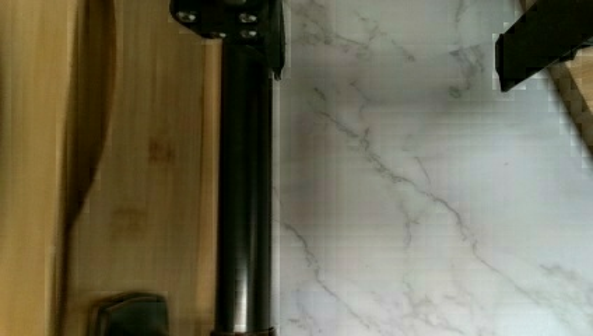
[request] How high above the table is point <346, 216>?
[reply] ~0mm
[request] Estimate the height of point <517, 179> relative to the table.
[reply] ~0mm
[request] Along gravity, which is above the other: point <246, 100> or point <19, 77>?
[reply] Point <19, 77>
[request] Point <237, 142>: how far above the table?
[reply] ~91mm
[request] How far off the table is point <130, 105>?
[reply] ~95mm
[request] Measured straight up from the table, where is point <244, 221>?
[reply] ~90mm
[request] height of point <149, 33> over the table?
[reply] ~84mm
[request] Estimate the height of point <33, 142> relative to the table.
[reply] ~135mm
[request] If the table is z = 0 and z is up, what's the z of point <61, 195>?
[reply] ~132mm
